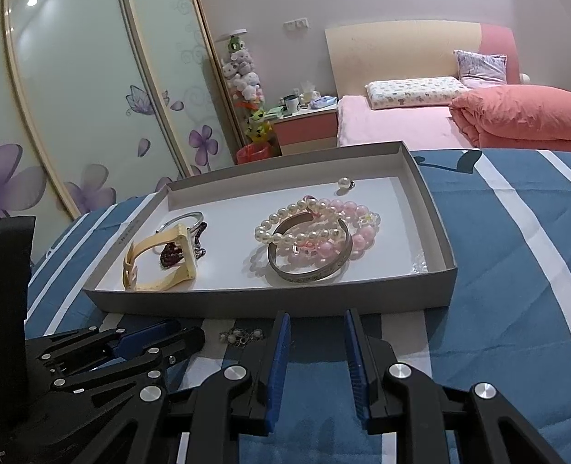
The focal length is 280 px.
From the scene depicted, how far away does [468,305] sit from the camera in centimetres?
14.8

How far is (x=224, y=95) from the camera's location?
2.046 meters

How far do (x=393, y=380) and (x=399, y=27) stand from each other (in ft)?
7.167

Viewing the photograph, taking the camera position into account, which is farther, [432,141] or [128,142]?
[128,142]

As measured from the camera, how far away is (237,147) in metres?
2.282

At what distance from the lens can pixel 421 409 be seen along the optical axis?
5.5 centimetres

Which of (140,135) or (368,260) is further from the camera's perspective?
(140,135)

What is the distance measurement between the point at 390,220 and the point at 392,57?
196.6 cm

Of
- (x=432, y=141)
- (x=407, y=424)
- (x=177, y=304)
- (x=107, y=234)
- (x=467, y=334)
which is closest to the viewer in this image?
(x=407, y=424)

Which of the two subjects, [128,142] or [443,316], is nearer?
[443,316]

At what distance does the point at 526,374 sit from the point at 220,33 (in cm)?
245.1

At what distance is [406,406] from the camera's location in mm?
58

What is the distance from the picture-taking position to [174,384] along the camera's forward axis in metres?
0.164

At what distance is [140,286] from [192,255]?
75 mm

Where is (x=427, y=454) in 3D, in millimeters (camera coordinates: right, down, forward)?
(29, 47, 40)

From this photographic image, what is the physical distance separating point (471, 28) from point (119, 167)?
2389 mm

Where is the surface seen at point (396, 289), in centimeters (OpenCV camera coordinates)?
(6.2, 3.2, 14.8)

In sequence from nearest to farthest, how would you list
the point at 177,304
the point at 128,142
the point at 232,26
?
1. the point at 177,304
2. the point at 128,142
3. the point at 232,26

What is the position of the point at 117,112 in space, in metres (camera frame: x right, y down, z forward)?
(-0.828, -0.583, 1.110)

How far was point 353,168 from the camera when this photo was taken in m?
0.312

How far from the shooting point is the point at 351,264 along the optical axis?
0.206 metres

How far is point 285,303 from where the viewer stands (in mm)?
171

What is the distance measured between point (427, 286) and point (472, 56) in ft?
6.988
